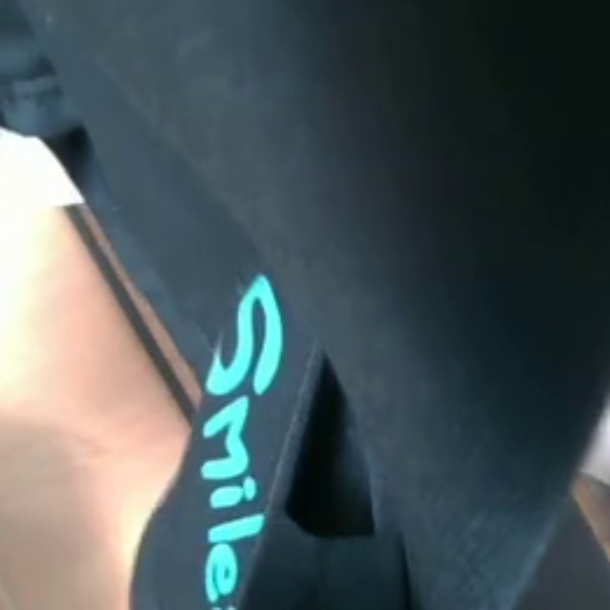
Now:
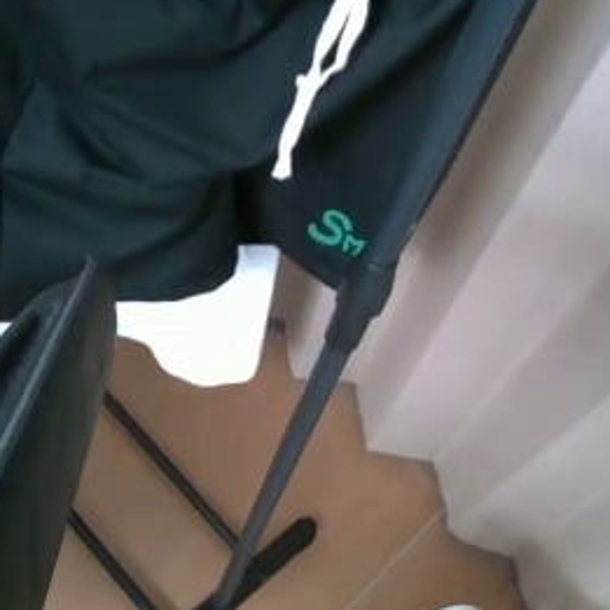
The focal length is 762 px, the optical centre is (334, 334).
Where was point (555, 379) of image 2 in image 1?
out of view
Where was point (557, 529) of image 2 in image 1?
out of view
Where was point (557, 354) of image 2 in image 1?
out of view
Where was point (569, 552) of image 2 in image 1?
out of view
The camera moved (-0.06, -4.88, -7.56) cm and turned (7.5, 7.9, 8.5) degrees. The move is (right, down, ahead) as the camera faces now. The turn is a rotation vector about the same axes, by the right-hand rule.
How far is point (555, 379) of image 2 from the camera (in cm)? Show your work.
Same point in image 1: out of view, so can't triangulate
Estimated depth ~ 103.3 cm
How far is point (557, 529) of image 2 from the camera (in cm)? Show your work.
Same point in image 1: out of view, so can't triangulate
Estimated depth ~ 117.2 cm
